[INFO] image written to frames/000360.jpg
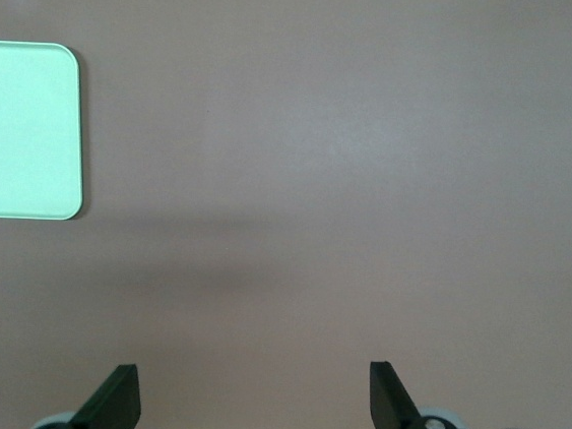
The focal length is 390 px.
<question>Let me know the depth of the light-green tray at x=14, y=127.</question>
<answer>about 0.603 metres</answer>
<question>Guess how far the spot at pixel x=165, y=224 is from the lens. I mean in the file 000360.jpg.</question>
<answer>about 0.626 metres</answer>
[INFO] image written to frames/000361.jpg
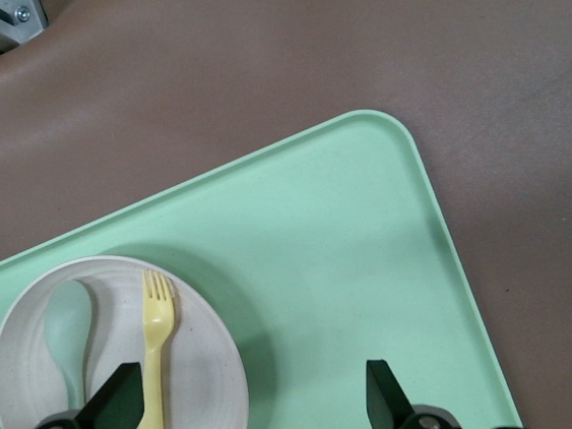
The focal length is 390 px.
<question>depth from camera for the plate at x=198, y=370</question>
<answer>about 0.286 metres</answer>
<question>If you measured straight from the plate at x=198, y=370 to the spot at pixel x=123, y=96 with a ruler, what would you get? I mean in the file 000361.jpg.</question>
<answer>about 0.212 metres</answer>
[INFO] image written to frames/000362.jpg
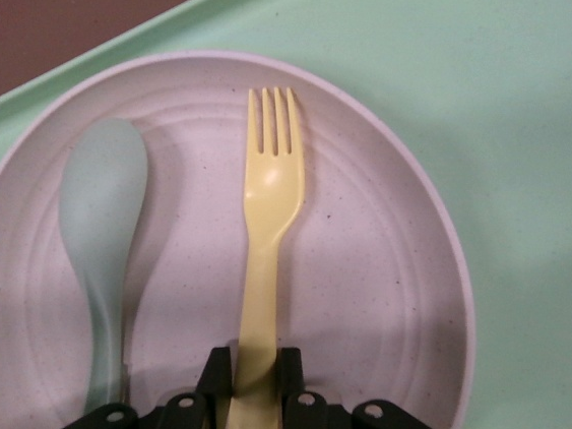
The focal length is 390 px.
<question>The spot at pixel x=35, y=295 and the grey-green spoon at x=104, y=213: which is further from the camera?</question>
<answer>the spot at pixel x=35, y=295</answer>
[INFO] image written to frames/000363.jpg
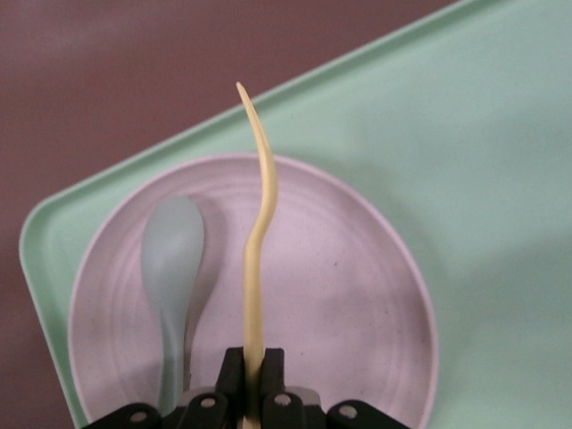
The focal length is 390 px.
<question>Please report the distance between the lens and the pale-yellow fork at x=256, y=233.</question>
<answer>about 0.170 metres</answer>
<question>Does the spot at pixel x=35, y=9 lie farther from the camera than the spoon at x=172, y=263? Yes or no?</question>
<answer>yes</answer>
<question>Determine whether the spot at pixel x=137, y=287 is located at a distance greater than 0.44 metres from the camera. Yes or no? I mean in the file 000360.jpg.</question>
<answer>yes</answer>
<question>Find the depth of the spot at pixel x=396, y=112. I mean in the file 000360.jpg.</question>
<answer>about 0.610 metres</answer>
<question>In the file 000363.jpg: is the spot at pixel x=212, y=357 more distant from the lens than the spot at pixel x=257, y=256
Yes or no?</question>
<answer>yes</answer>
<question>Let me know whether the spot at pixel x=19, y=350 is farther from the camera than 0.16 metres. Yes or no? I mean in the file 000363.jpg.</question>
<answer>yes</answer>
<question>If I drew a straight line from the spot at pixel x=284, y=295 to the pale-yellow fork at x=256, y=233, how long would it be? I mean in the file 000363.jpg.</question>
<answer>about 0.062 metres</answer>
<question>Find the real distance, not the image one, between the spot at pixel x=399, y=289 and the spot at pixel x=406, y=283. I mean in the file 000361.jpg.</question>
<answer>about 0.006 metres</answer>
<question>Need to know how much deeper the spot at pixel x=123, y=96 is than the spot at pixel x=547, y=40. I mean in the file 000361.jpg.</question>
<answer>about 0.042 metres</answer>
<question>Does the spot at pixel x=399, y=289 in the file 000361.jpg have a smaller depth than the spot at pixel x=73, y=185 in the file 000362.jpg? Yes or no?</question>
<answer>no</answer>
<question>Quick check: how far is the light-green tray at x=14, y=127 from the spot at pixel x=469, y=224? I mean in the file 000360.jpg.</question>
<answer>about 0.732 metres</answer>
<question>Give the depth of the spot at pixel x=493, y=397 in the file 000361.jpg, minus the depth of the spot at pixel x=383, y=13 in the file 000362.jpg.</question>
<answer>0.104 metres</answer>
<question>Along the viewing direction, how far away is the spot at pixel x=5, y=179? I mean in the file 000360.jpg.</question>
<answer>about 0.611 metres</answer>
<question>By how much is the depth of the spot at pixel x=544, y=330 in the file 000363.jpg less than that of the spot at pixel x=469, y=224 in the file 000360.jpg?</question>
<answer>0.435 metres</answer>
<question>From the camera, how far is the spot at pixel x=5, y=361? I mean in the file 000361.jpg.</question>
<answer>about 0.288 metres</answer>
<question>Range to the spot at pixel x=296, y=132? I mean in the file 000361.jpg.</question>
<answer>about 0.277 metres</answer>
